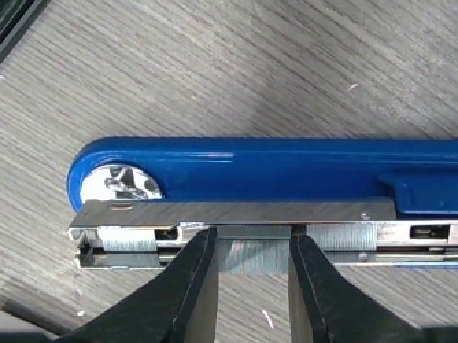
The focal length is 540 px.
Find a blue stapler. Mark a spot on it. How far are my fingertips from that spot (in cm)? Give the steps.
Where the fingertips would meet: pixel (253, 243), depth ≈ 14.9 cm
Blue stapler: pixel (380, 200), depth ≈ 15.6 cm
Ahead = object depth − fingertip depth = 15.6 − 14.9 = 0.7 cm
Right of the fingertips ≈ 3.7 cm
Down from the fingertips ≈ -1.1 cm
Total distance = √(ahead² + right² + down²) = √(0.7² + 3.7² + (-1.1)²) = 3.9 cm
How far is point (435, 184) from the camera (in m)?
0.155
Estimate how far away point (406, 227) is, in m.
0.150
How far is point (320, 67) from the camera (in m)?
0.159
